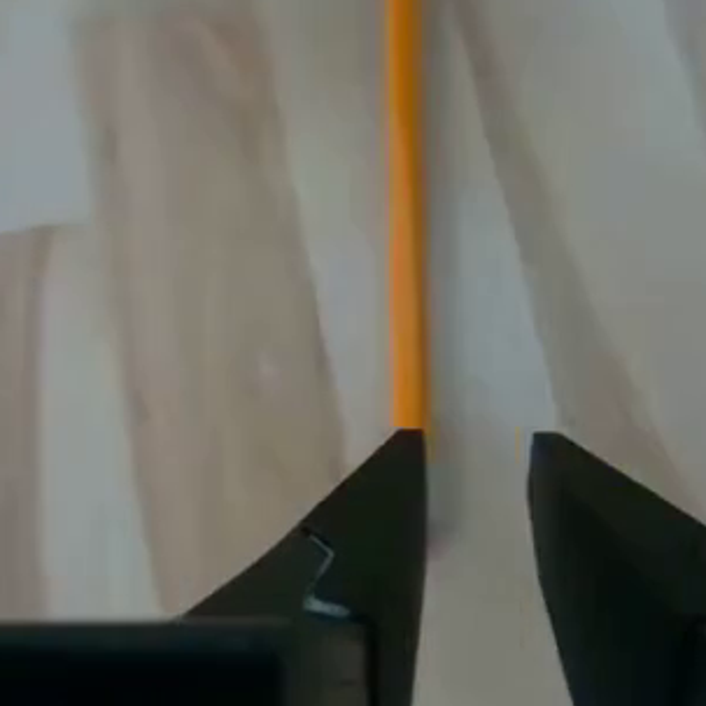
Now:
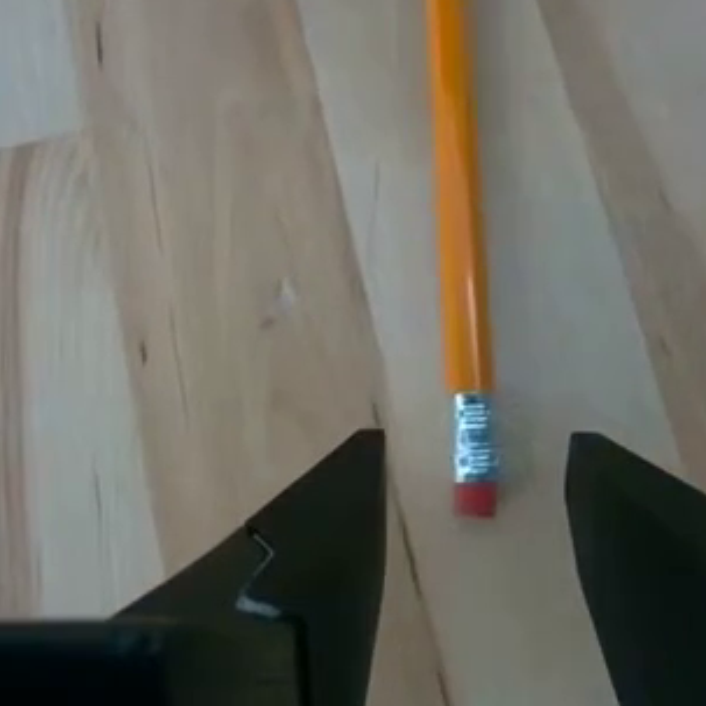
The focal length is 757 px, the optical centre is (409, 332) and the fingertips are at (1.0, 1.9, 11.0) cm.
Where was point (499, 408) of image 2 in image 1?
[437, 462]
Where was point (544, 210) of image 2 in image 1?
[479, 301]
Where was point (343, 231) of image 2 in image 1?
[313, 315]
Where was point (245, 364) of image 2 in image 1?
[228, 424]
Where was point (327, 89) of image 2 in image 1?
[301, 187]
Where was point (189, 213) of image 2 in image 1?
[184, 293]
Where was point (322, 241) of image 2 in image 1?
[295, 322]
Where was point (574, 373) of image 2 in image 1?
[498, 436]
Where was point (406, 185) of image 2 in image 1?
[366, 275]
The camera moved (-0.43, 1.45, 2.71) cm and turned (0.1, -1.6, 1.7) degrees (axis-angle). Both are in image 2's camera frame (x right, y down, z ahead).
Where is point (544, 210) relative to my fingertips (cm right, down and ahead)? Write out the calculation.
Match in image 1: (479, 301)
Lens distortion: small
Without the rotation = (479, 301) rotated by (-0.1, 1.6, -1.7) degrees = (499, 300)
Parallax in y = 300 - 210 = 90 px
Pixels from centre = 300 - 332 = -32 px
Depth = (focal length · move down - pixels from centre · move ahead) / parallax = (757 · 1.45 - (-32) · 2.71) / 90 = (1097.65 - (-86.72)) / 90 = 1184.37 / 90 = 13.2 cm
Right of the camera = (x - centre x) · depth / focal length = (544 - 409) · 13.2 / 757 = 2.4 cm
Down from the camera = (y - centre y) · depth / focal length = (210 - 332) · 13.2 / 757 = -2.1 cm
From the fingertips = (right, down, depth) - fingertips = (2.4, -2.1, 13.2) - (1.0, 1.9, 11.0) = (1.4, -4.0, 2.2) cm
Between the fingers? no
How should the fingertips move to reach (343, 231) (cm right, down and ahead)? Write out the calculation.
Match in image 1: (313, 315)
Lens distortion: small
Without the rotation = (313, 315) rotated by (-0.1, 1.6, -1.7) degrees = (334, 319)
Parallax in y = 319 - 231 = 88 px
Pixels from centre = 319 - 332 = -13 px
Depth = (focal length · move down - pixels from centre · move ahead) / parallax = (757 · 1.45 - (-13) · 2.71) / 88 = (1097.65 - (-35.23)) / 88 = 1132.88 / 88 = 12.9 cm
Right of the camera = (x - centre x) · depth / focal length = (343 - 409) · 12.9 / 757 = -1.1 cm
Down from the camera = (y - centre y) · depth / focal length = (231 - 332) · 12.9 / 757 = -1.7 cm
From the fingertips = (right, down, depth) - fingertips = (-1.1, -1.7, 12.9) - (1.0, 1.9, 11.0) = (-2.1, -3.6, 1.9) cm
Between the fingers? no
